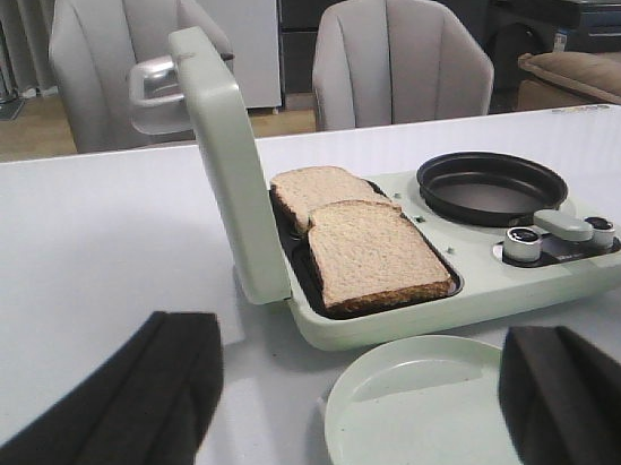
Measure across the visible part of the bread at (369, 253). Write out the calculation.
Physical span ≈ 10.3 cm
Edges: (315, 263), (426, 243)
Span in the image = sqrt((426 - 315)^2 + (263 - 243)^2) = 113 px
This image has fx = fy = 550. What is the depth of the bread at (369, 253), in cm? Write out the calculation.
Depth = focal length * physical span / span in the image = 550 * 10.3 / 113 = 50.1 cm
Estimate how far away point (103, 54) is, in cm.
154.1
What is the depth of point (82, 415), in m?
0.077
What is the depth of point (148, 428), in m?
0.076
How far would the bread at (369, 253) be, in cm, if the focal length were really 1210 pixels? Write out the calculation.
Depth = focal length * physical span / span in the image = 1210 * 10.3 / 113 = 110.3 cm
